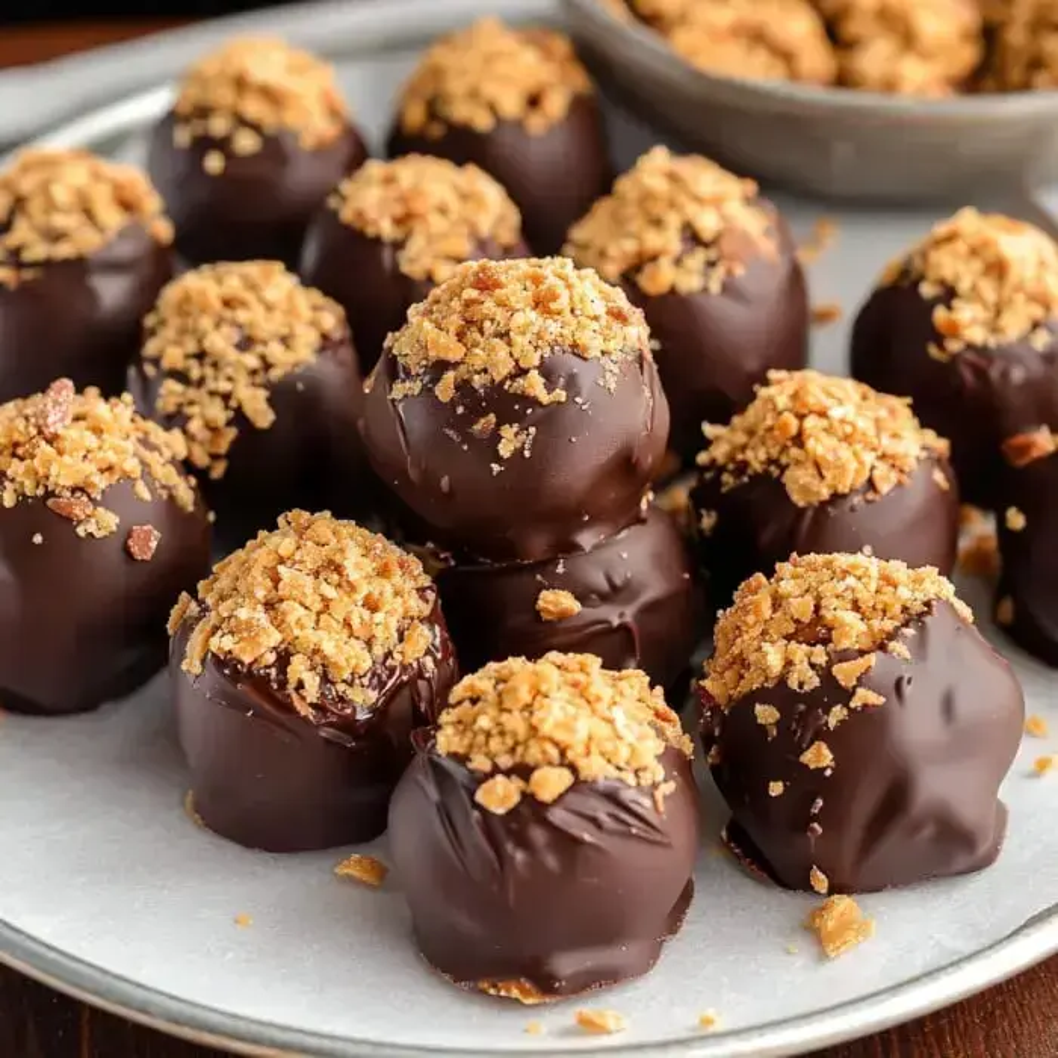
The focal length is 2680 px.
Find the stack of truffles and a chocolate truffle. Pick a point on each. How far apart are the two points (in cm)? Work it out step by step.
Stack of truffles: at (537, 467), depth: about 28.5 cm
Chocolate truffle: at (306, 683), depth: about 28.4 cm
Difference in the image plane: about 3.4 cm
Depth difference = 28.5 - 28.4 = 0.1 cm
Straight-line distance = sqrt(difference in the image plane^2 + depth difference^2) = sqrt(3.4^2 + 0.1^2) = 3.4 cm
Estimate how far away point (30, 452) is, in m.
0.303
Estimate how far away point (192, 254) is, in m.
0.385
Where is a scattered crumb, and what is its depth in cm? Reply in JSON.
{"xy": [839, 925], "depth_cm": 28.1}
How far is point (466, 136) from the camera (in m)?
0.382
